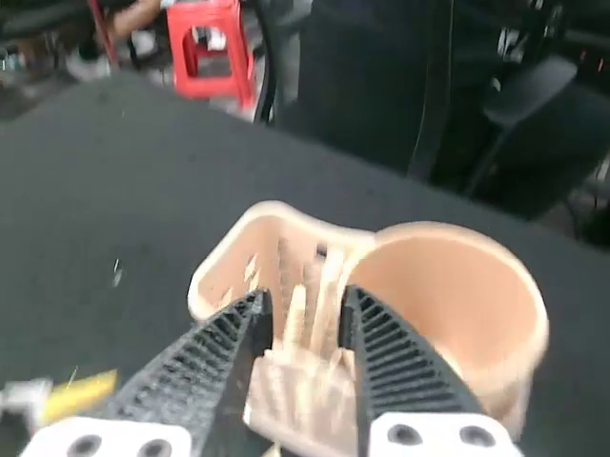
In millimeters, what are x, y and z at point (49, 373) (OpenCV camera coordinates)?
(-193, 117, 335)

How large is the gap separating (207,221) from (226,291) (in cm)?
19.7

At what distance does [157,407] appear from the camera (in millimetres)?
82

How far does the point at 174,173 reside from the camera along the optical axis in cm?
46.0

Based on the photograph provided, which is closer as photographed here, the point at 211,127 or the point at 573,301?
the point at 573,301

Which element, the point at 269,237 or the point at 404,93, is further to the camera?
the point at 404,93

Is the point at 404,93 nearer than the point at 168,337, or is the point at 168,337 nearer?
the point at 168,337

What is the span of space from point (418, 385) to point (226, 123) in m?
0.458

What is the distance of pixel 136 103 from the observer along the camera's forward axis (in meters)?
0.541

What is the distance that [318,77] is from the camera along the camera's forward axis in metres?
0.655

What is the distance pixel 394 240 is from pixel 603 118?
1.926 feet

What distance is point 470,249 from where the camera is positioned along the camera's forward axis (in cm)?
18.0

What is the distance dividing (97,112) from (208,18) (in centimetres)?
82.1

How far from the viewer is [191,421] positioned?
7.9 centimetres

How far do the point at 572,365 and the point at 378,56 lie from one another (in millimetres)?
432

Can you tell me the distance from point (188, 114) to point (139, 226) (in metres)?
0.169

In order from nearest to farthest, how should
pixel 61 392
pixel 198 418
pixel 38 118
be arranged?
1. pixel 198 418
2. pixel 61 392
3. pixel 38 118

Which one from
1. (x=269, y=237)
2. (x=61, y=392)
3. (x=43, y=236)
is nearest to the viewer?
(x=269, y=237)

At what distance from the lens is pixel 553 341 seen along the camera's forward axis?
1.097ft

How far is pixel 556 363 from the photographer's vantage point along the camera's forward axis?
32.3 centimetres

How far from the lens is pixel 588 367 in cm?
32.0

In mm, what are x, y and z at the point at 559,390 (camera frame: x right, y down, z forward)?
(186, 121, 311)

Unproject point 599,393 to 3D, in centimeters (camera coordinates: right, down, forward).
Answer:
(21.4, 12.3, 30.8)
